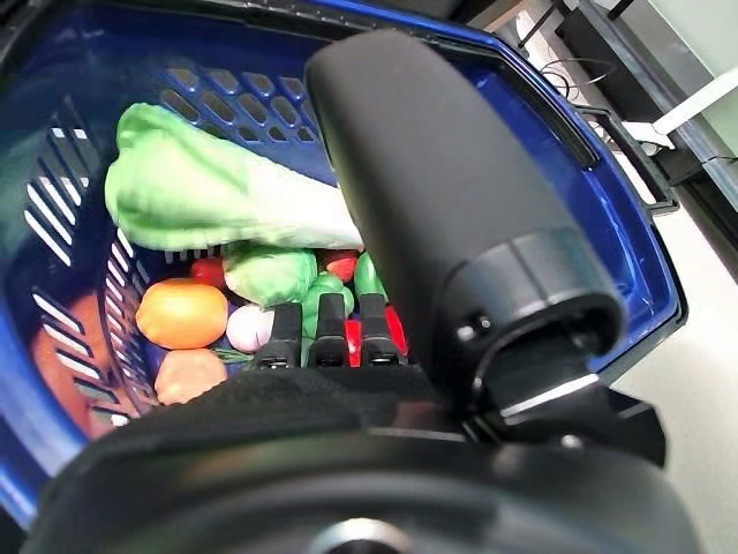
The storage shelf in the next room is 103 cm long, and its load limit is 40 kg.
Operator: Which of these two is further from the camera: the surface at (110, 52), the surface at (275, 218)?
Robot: the surface at (275, 218)
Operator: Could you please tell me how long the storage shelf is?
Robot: 103 cm
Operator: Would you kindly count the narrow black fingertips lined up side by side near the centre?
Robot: There are three narrow black fingertips.
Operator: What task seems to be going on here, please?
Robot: Reaching in to pick up produce
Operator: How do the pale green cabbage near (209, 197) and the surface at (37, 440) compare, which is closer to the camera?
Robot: the surface at (37, 440)
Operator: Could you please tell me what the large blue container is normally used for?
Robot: Carrying or storing things
